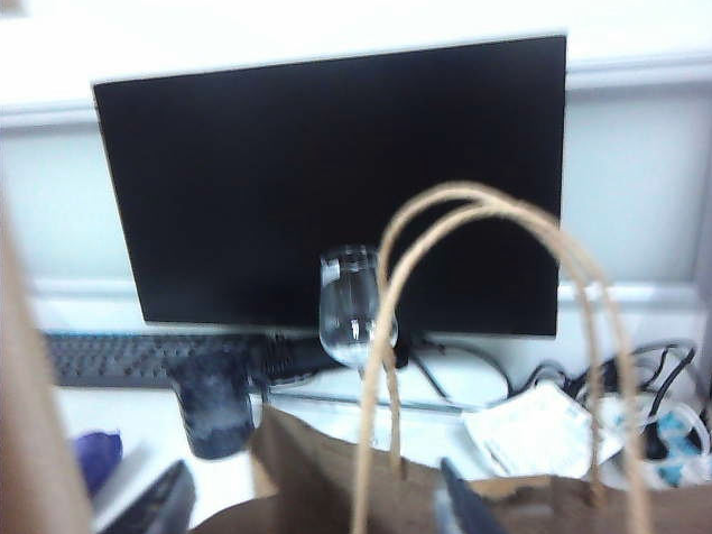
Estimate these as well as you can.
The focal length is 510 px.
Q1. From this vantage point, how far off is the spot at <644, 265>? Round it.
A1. 65 cm

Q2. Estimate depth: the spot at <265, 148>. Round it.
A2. 60 cm

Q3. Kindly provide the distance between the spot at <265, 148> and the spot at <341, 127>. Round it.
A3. 10 cm

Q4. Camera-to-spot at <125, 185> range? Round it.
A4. 67 cm

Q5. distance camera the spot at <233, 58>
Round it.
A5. 67 cm

